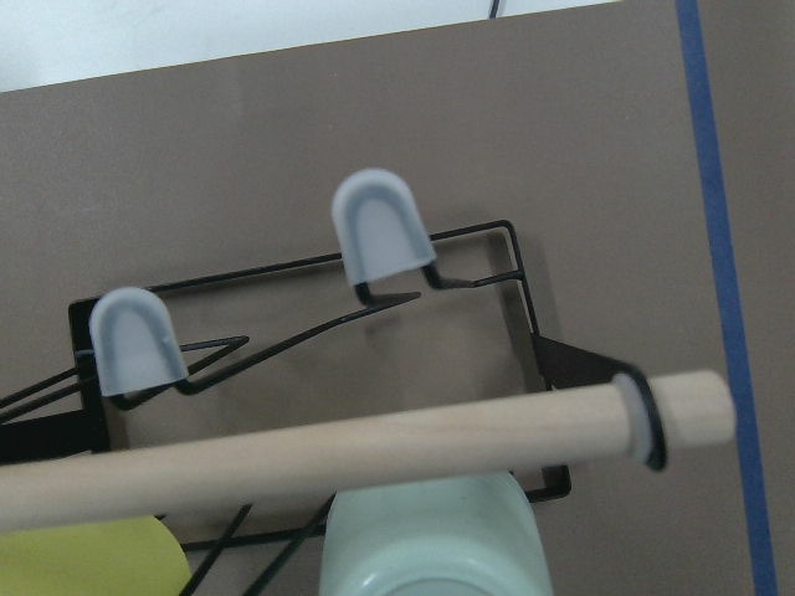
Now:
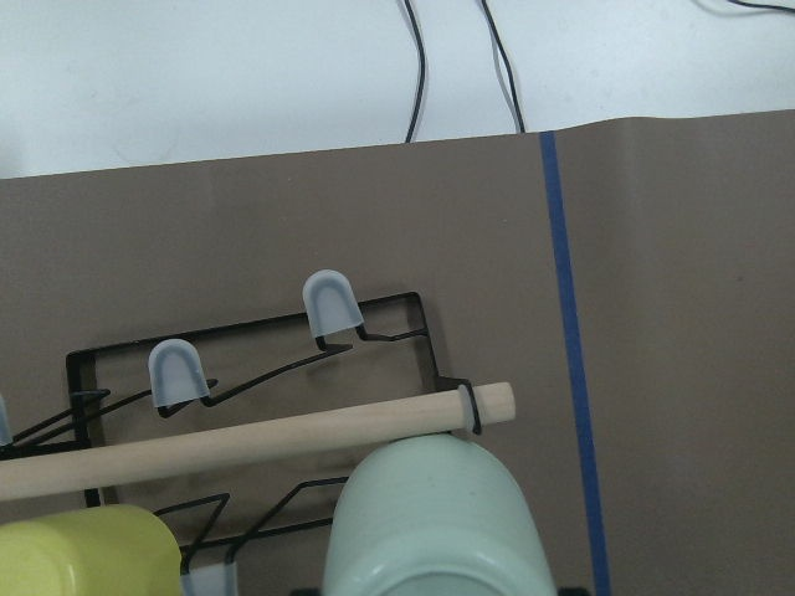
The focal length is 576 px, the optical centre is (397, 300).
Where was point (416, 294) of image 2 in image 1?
[508, 224]
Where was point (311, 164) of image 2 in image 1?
[364, 54]
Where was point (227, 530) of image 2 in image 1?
[273, 524]
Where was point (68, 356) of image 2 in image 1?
[72, 307]
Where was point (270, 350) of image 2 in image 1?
[316, 298]
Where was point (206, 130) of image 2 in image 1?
[241, 39]
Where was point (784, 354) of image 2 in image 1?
out of view
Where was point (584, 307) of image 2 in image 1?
[742, 234]
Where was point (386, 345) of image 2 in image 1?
[466, 294]
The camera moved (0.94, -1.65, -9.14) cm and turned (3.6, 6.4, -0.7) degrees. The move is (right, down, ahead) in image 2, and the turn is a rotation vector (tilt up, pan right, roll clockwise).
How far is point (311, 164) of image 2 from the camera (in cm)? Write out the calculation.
In image 1: (364, 54)
Lens distortion: small
With the camera's turn undone = (364, 54) rotated by (-3.6, -6.4, 0.7) degrees = (303, 92)
Parallax in y = 92 - 164 = -72 px
Pixels from centre = 92 - 300 = -208 px
Depth = (focal length * move down - pixels from centre * move ahead) / parallax = (576 * (-1.65) - (-208) * (-9.14)) / (-72) = (-950.4 - 1901.12) / (-72) = -2851.52 / (-72) = 39.6 cm
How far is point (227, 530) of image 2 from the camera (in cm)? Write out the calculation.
In image 1: (273, 524)
Lens distortion: small
With the camera's turn undone = (273, 524) rotated by (-3.6, -6.4, 0.7) degrees = (196, 573)
Parallax in y = 573 - 530 = 43 px
Pixels from centre = 573 - 300 = 273 px
Depth = (focal length * move down - pixels from centre * move ahead) / parallax = (576 * (-1.65) - 273 * (-9.14)) / 43 = (-950.4 - (-2495.22)) / 43 = 1544.82 / 43 = 35.9 cm
